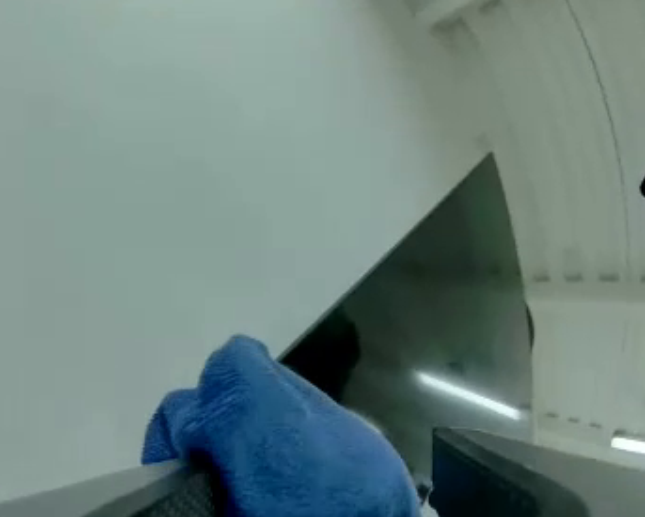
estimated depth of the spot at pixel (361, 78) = 1.0 meters
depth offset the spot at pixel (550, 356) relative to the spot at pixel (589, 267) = 0.5 meters
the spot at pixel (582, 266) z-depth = 1.4 meters
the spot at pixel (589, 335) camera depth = 1.6 meters
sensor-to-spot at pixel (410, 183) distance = 1.1 meters
